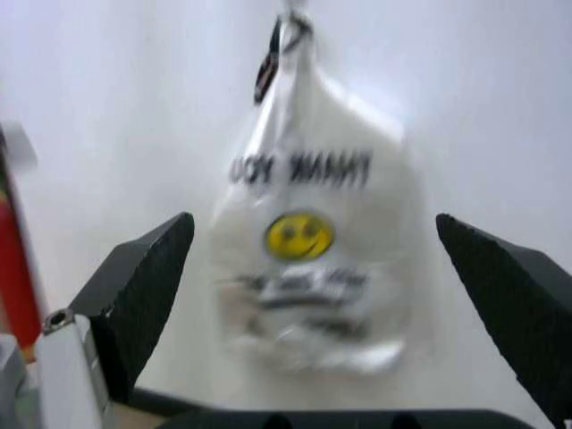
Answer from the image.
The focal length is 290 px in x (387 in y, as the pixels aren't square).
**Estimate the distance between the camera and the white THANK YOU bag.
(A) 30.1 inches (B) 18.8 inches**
(B)

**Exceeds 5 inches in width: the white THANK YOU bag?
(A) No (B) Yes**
(B)

